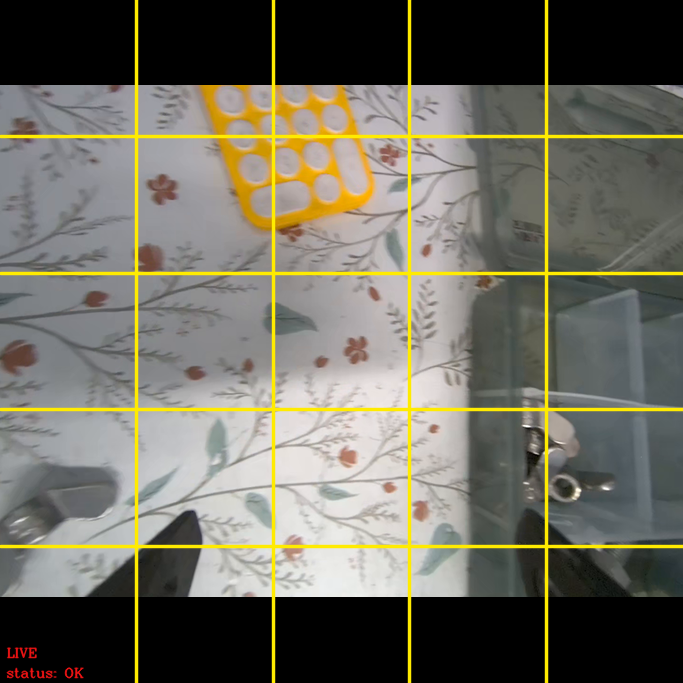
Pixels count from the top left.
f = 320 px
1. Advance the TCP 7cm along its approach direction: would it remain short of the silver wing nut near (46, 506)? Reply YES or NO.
NO
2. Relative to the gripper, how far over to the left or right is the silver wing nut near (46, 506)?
13.7cm to the left
